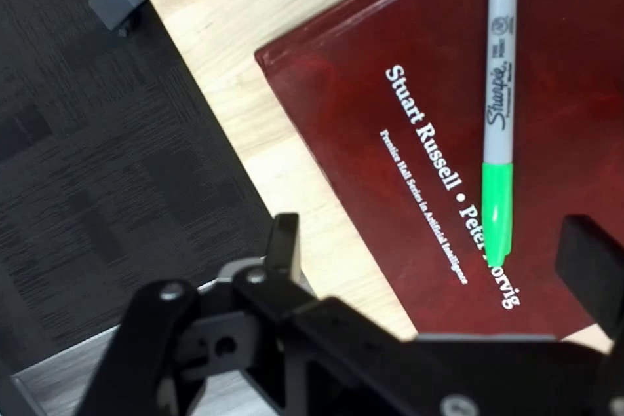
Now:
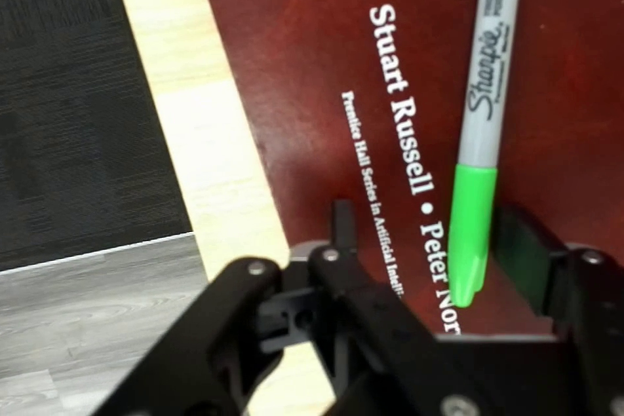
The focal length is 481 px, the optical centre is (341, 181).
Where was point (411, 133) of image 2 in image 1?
[435, 148]
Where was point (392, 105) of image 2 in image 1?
[417, 131]
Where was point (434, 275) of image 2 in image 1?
[478, 244]
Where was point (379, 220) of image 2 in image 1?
[428, 214]
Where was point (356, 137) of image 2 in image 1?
[397, 160]
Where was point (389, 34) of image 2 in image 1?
[402, 84]
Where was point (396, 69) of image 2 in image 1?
[414, 106]
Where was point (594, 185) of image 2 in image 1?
[580, 151]
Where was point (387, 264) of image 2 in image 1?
[442, 244]
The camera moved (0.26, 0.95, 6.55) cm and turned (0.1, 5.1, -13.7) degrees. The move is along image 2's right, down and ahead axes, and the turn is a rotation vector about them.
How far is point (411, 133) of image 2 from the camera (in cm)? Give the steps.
In image 1: (435, 148)
Lens distortion: small
Without the rotation = (435, 148) rotated by (-0.1, -5.1, 13.7) degrees = (397, 167)
Shift in y = 167 - 133 = 34 px
Pixels from centre = 167 - 181 = -14 px
Depth = (focal length * move down - pixels from centre * move ahead) / shift = (481 * 0.95 - (-14) * 6.55) / 34 = (456.95 - (-91.7)) / 34 = 548.65 / 34 = 16.1 cm
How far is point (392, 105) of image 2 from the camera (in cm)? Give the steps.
In image 1: (417, 131)
Lens distortion: small
Without the rotation = (417, 131) rotated by (-0.1, -5.1, 13.7) degrees = (383, 147)
Shift in y = 147 - 105 = 42 px
Pixels from centre = 147 - 181 = -34 px
Depth = (focal length * move down - pixels from centre * move ahead) / shift = (481 * 0.95 - (-34) * 6.55) / 42 = (456.95 - (-222.7)) / 42 = 679.65 / 42 = 16.2 cm
